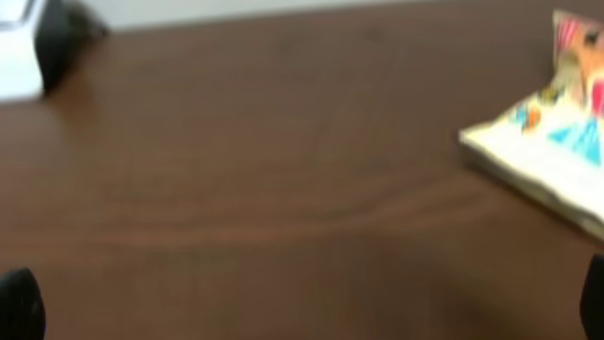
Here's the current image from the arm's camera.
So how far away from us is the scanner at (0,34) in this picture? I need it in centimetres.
44.9 centimetres
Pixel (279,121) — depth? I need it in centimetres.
42.8 centimetres
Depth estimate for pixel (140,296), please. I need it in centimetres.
30.2 centimetres
